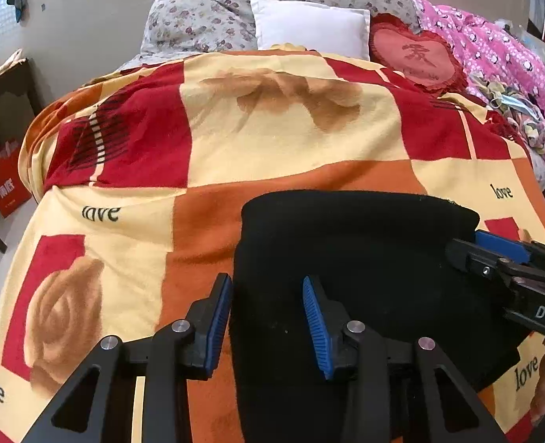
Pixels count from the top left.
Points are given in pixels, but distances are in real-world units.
[INFO] point [470, 227] → point [258, 311] length: 16.8cm
[INFO] point [130, 58] → point [187, 206] length: 121.8cm
[INFO] point [195, 82] → point [402, 165] length: 25.9cm
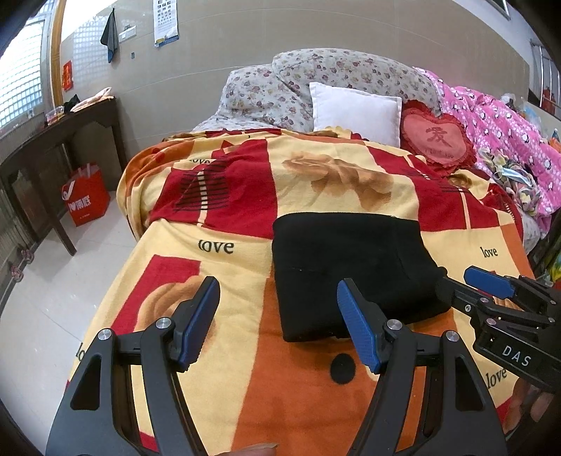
[INFO] point [197, 281] → point [213, 89] length: 121.6cm
[INFO] point [233, 58] → point [205, 195] length: 105.3cm
[INFO] point [117, 233] → point [121, 205] length: 86.6cm
